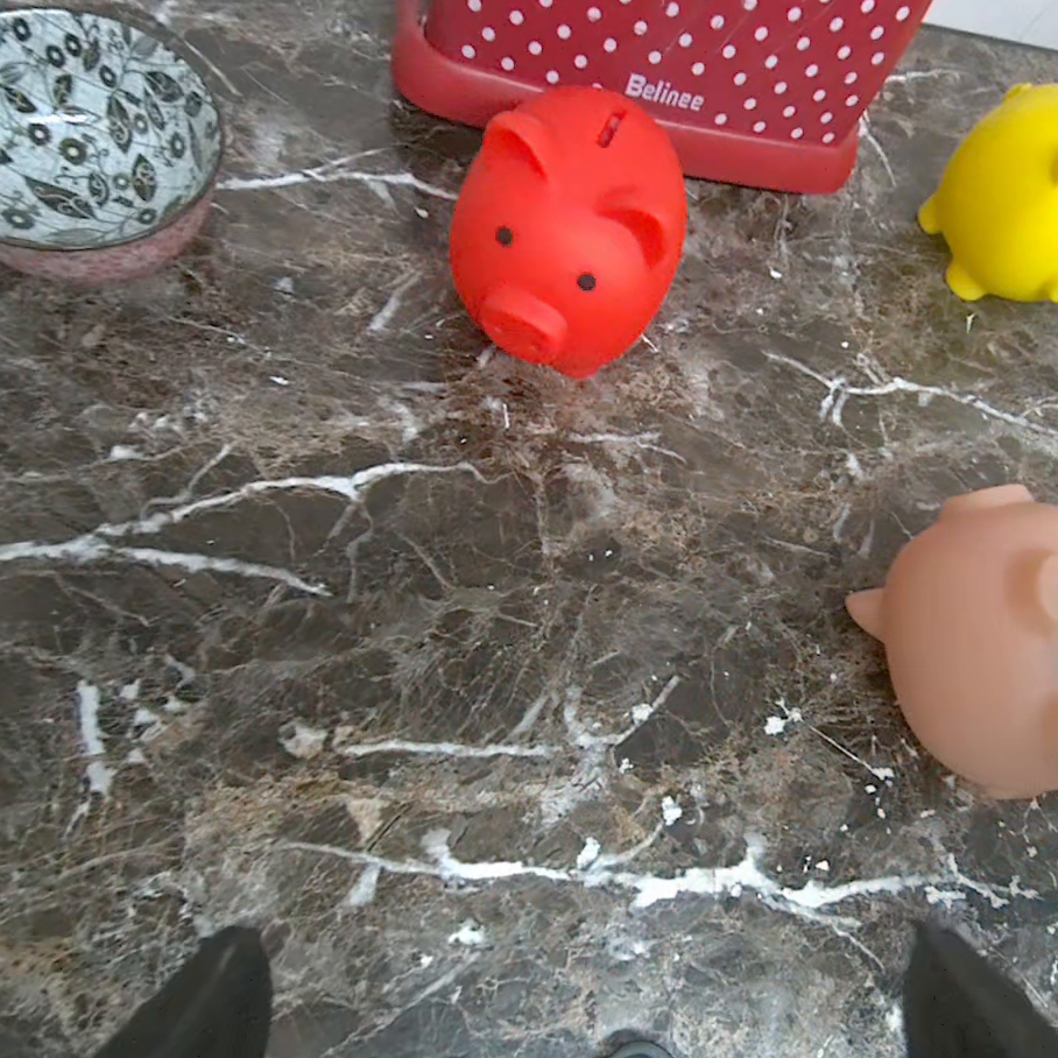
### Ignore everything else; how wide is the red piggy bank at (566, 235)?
Close to 9.4 centimetres.

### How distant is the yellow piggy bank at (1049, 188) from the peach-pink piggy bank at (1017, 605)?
Straight line: 26.1 centimetres.

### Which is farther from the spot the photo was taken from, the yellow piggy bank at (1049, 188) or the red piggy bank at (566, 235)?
The yellow piggy bank, it's more distant.

